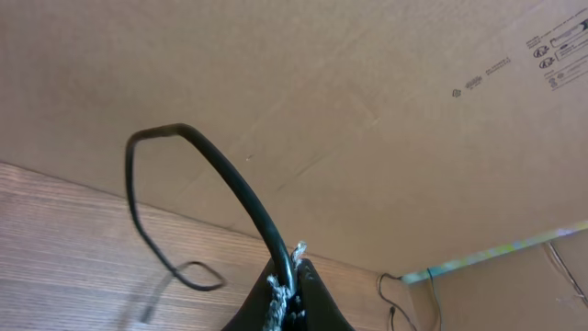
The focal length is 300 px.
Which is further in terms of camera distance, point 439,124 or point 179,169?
point 179,169

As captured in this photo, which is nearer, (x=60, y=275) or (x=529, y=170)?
(x=60, y=275)

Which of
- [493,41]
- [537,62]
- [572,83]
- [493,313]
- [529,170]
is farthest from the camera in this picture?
[493,313]

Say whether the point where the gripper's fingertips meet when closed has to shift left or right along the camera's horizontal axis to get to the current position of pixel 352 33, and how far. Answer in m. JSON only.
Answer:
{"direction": "right", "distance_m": 0.068}

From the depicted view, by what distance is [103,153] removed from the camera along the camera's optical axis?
0.462 meters

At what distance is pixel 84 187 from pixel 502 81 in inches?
26.92

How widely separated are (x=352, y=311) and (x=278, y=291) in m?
0.836

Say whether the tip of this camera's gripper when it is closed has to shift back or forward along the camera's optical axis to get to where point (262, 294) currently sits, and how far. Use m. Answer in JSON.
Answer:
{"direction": "back", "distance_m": 0.028}

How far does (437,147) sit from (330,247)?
0.405 m

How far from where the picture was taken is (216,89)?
391mm

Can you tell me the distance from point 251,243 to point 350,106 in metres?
0.419

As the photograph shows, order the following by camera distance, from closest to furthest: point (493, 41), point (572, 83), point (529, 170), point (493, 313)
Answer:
1. point (493, 41)
2. point (572, 83)
3. point (529, 170)
4. point (493, 313)

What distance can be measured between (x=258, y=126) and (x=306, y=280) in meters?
0.385

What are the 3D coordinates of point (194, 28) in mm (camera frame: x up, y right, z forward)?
(151, -111, 328)

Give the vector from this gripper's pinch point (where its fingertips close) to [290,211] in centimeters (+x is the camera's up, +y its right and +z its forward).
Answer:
(-6.4, -0.8, 54.4)

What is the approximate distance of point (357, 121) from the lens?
17.86 inches

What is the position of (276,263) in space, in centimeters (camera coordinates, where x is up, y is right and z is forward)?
(-2.7, -0.5, 8.2)

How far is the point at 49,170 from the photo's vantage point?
48.2cm

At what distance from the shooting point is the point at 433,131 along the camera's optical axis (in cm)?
48.1

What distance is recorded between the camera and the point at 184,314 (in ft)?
1.702

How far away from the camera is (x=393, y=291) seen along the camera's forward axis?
0.987 m

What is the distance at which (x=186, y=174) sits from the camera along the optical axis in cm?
51.8

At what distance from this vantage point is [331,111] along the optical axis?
43.5cm

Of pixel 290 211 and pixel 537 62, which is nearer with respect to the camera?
pixel 537 62

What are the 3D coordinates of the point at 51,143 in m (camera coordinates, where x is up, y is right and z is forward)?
(0.033, -0.363, 0.441)

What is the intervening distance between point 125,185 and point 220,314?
11.65 inches

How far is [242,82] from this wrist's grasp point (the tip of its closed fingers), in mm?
330
